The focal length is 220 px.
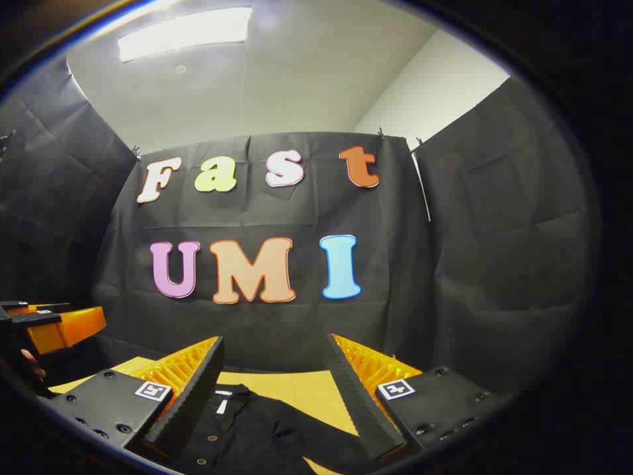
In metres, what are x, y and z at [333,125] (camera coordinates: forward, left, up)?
(2.471, -0.303, 1.642)

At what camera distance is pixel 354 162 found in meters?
1.143

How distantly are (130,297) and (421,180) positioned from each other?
5.886 feet

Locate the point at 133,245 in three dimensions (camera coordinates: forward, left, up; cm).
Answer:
(83.9, 94.3, -1.8)

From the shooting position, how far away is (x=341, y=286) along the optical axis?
88.5 centimetres

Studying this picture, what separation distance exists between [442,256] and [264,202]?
93.8 centimetres

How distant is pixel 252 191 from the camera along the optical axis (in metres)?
1.011

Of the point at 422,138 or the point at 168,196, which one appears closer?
the point at 168,196

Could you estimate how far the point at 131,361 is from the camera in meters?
0.526

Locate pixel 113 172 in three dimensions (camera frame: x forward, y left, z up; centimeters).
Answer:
(76.8, 109.5, 47.6)

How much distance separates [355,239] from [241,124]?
2139 mm

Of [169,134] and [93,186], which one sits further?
[169,134]

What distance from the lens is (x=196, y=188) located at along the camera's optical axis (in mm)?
993

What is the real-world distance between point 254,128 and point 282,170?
168.1 centimetres

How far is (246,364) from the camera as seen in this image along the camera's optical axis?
2.417 feet

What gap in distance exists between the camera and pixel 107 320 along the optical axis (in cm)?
66.0

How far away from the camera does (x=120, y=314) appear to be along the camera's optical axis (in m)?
0.700

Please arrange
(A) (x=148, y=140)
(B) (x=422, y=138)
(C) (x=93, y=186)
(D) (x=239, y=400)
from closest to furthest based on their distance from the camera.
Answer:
(D) (x=239, y=400) < (C) (x=93, y=186) < (B) (x=422, y=138) < (A) (x=148, y=140)

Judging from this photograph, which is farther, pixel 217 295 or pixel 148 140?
pixel 148 140

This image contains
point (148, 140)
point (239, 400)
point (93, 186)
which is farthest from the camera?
point (148, 140)

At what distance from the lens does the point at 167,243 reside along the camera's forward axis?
86.8 centimetres

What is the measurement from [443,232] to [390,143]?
0.701m

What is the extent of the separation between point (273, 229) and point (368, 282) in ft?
1.597
